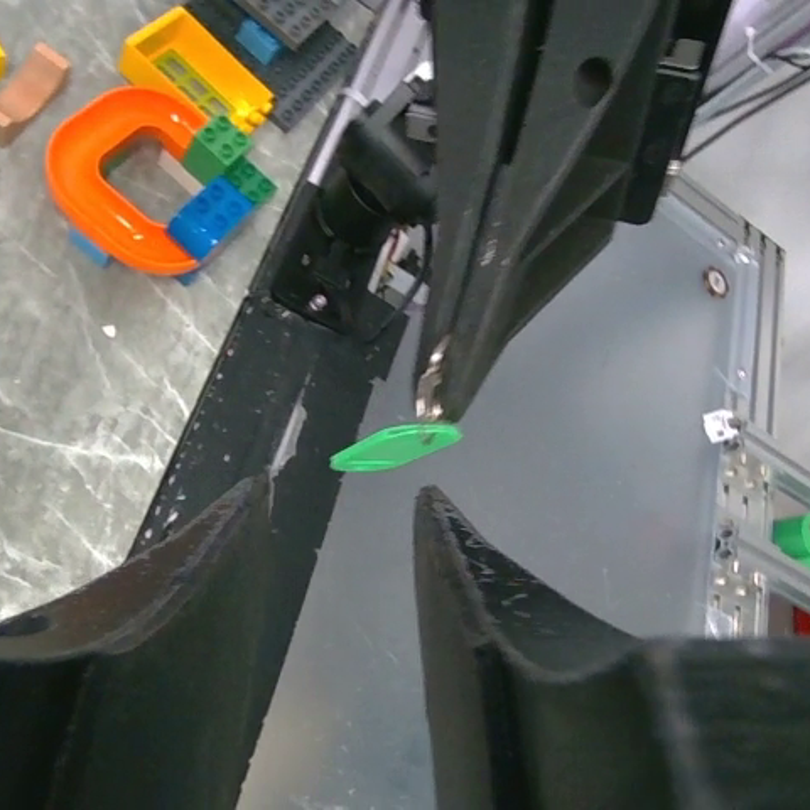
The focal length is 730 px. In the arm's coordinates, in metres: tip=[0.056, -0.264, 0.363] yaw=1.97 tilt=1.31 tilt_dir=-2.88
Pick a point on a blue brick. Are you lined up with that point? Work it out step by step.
Blue brick: pixel (211, 215)
Spot straight below the gripper: (93, 629)
Gap right in the picture ≈ 0.028 m
Gap up in the picture ≈ 0.266 m
Picture right, in the arm's axes = (cos(yaw), sin(yaw)) = (cos(1.97), sin(1.97)) = (-0.389, 0.921)
Picture up, in the arm's axes = (-sin(yaw), cos(yaw)) = (-0.921, -0.389)
Move = gap right · picture right + gap up · picture up = 0.028 · (-0.389, 0.921) + 0.266 · (-0.921, -0.389) = (-0.256, -0.078) m
New position = tip + move = (0.056, -0.264) + (-0.256, -0.078) = (-0.200, -0.342) m
Distance to move = √((-0.256)² + (-0.078)²) = 0.268 m
Lined up (within 0.02 m)? 0.268 ≥ 0.02, so no
